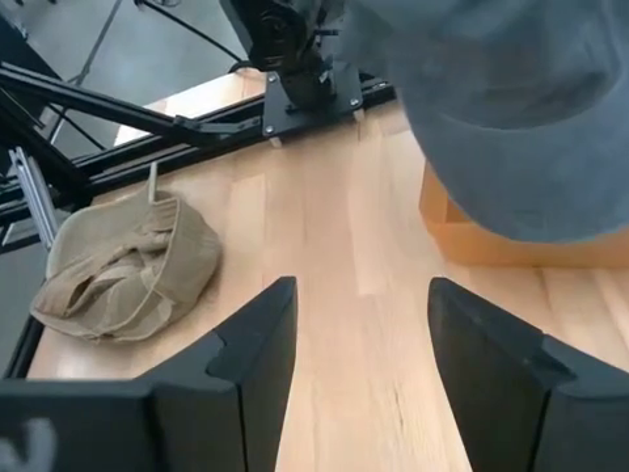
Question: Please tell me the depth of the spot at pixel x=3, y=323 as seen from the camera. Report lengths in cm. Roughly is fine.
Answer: It's roughly 189cm from the lens.

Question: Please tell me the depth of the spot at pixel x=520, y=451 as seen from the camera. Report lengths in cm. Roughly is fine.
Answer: It's roughly 7cm from the lens.

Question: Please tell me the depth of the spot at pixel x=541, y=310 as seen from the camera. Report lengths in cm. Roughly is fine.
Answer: It's roughly 31cm from the lens.

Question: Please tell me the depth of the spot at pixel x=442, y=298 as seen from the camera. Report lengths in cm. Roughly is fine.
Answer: It's roughly 9cm from the lens.

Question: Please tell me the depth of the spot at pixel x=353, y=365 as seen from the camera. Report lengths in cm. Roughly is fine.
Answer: It's roughly 34cm from the lens.

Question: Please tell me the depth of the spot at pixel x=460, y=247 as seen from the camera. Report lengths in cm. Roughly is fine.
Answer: It's roughly 33cm from the lens.

